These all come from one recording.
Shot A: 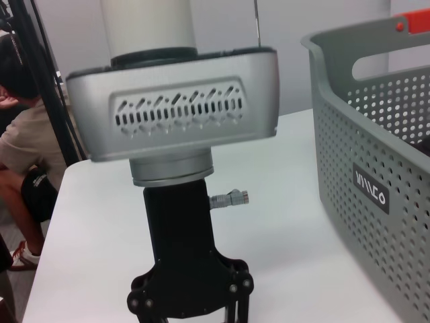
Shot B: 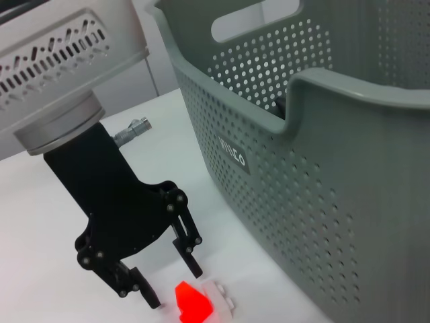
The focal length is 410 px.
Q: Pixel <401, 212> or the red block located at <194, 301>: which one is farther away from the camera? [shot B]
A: The red block located at <194, 301>
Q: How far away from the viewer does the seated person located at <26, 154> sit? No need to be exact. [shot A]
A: 137 cm
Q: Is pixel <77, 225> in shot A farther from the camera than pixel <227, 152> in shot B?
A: Yes
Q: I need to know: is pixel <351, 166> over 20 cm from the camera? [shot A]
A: Yes
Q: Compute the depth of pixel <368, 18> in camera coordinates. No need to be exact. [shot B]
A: 46 cm
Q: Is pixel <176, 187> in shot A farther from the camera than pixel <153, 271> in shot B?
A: No
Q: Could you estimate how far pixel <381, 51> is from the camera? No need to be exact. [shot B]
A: 47 cm
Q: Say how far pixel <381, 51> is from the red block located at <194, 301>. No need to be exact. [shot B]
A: 35 cm
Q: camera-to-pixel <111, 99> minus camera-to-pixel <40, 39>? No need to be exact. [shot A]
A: -73 cm
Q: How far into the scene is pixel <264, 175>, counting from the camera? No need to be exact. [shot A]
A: 57 cm
